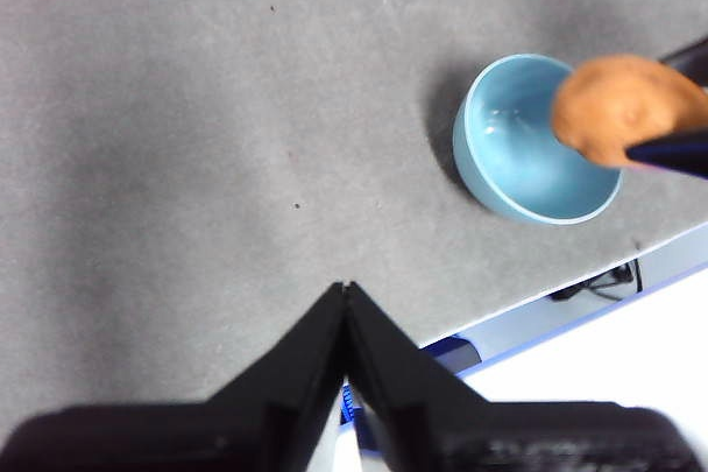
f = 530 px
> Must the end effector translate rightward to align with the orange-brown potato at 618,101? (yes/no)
yes
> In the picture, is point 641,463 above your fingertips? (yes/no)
No.
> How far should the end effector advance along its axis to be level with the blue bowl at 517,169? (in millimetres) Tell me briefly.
That'd be 280 millimetres.
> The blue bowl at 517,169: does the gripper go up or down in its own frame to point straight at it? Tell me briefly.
You'd move down.
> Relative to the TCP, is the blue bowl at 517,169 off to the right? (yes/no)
yes
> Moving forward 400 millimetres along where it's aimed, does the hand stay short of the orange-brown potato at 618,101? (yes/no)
no
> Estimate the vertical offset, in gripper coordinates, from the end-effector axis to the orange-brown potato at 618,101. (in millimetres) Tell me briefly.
It's 23 millimetres up in the gripper's frame.
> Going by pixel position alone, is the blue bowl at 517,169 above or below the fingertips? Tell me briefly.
In the frame, the blue bowl at 517,169 is above the fingertips.
